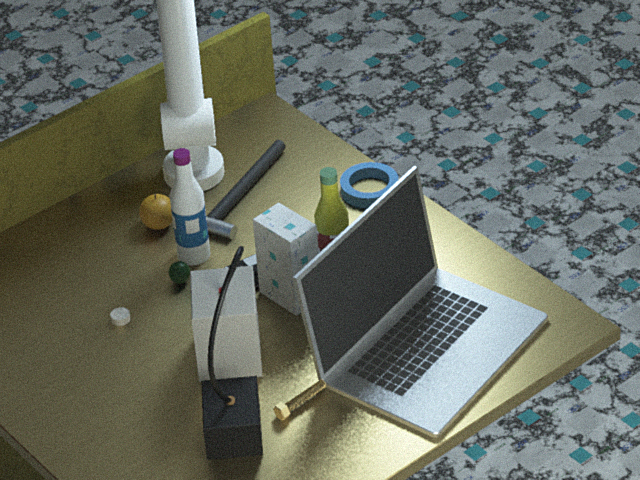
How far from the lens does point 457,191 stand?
5.175 meters

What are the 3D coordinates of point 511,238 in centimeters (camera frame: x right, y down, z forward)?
(45.1, -0.4, 502.6)

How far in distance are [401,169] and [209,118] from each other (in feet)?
4.551

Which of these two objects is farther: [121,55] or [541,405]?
[121,55]

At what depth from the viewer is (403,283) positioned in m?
3.703

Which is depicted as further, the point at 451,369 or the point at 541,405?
the point at 541,405

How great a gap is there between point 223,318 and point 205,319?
0.097ft

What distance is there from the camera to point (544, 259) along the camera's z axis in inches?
195.30

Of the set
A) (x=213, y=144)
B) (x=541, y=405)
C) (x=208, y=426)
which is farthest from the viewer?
(x=541, y=405)

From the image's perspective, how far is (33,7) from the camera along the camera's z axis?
591.4 cm

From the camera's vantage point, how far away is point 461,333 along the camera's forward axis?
3.642m

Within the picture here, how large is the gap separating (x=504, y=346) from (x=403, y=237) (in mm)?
258

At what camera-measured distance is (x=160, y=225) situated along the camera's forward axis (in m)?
3.899

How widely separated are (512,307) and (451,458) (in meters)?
0.866

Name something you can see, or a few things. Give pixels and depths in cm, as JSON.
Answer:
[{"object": "cap", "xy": [120, 316], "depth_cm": 372.6}]

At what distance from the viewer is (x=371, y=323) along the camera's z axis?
3.651 metres

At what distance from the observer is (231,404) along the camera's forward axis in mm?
3453

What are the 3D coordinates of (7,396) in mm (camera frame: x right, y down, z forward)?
(-528, 264, 3604)
